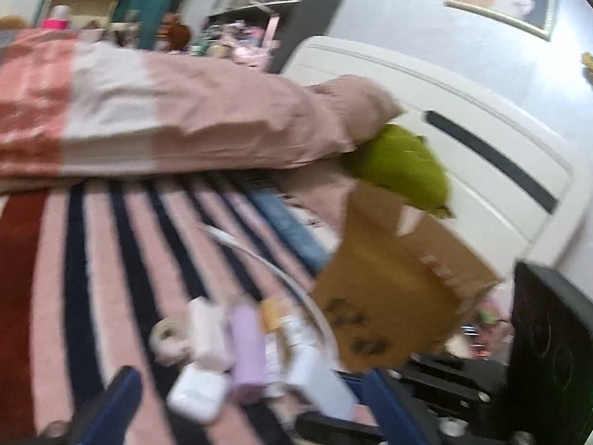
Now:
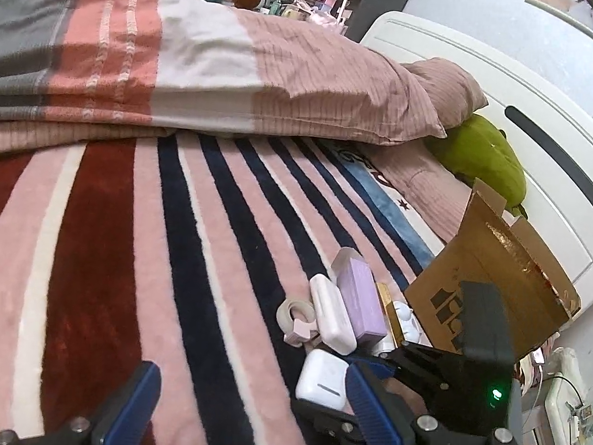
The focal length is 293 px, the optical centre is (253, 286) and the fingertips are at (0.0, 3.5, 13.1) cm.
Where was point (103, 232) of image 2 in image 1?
[12, 273]
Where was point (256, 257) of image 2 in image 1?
[140, 287]
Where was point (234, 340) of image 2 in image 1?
[111, 359]
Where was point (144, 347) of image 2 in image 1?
[36, 367]
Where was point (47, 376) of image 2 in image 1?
out of view
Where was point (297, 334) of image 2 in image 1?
[167, 354]
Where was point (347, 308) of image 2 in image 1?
[222, 327]
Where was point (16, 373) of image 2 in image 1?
out of view
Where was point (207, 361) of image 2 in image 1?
[83, 378]
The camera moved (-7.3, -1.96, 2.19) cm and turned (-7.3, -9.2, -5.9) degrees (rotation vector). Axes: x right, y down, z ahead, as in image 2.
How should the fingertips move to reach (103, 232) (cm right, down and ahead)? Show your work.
Same point in image 1: (12, 273)
Lens distortion: too large to triangulate
Estimated depth ≈ 24.3 cm
Right of the camera ≈ -14.0 cm
Down from the camera ≈ -5.0 cm
From the fingertips = (right, down, depth) - fingertips = (-14.0, -5.0, 24.3) - (0.0, 3.5, 13.1) = (-14.0, -8.5, 11.2) cm
Between the fingers? no
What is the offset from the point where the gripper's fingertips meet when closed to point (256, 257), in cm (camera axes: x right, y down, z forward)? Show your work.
Same point in image 1: (140, 287)
Lens distortion: too large to triangulate
Estimated depth ≈ 28.9 cm
Right of the camera = (x - centre x) * depth / focal length = (256 - 253) * 28.9 / 293 = 0.3 cm
Down from the camera = (y - centre y) * depth / focal length = (257 - 286) * 28.9 / 293 = -2.9 cm
From the fingertips = (right, down, depth) - fingertips = (0.3, -2.9, 28.9) - (0.0, 3.5, 13.1) = (0.3, -6.4, 15.8) cm
Between the fingers? no
